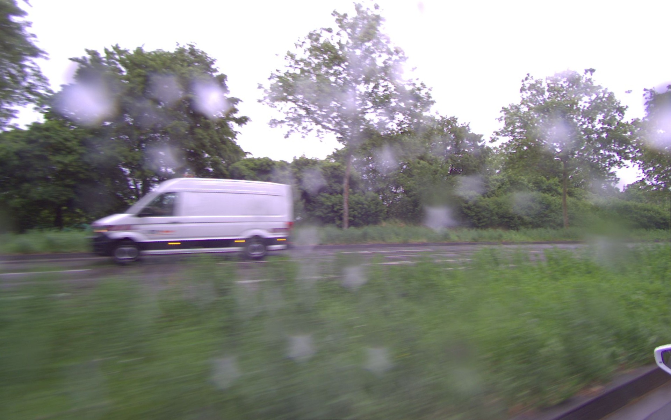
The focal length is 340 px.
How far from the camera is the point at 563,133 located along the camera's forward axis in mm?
21355

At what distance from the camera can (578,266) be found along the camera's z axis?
714 cm

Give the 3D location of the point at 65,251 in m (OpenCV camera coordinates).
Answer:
(-8.82, 1.22, 11.16)

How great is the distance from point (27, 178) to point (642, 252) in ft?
84.1

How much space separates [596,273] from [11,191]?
24.5 m

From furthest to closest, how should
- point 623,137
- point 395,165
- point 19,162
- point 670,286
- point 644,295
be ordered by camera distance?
point 395,165
point 623,137
point 19,162
point 670,286
point 644,295

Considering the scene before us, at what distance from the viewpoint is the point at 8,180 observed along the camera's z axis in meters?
17.9

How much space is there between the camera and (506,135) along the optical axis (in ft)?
79.1

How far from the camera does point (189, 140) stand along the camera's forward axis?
20686 millimetres

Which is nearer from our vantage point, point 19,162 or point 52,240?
point 52,240

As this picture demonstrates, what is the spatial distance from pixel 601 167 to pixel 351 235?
67.7 feet

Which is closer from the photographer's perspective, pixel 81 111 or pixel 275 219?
pixel 275 219

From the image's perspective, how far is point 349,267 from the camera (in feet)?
17.4

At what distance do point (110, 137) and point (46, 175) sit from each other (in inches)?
143

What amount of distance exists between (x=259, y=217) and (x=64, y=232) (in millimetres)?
6834

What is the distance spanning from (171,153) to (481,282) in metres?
20.6

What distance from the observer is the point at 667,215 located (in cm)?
3982

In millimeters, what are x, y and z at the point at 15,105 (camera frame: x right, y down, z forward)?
(-12827, -4089, 13681)

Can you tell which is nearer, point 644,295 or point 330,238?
point 644,295

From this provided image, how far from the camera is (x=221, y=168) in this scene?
895 inches

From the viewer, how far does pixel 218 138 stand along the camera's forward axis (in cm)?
2555

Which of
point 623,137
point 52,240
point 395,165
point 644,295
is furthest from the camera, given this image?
point 395,165

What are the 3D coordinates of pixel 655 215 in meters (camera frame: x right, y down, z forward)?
(35.65, 0.28, 38.69)
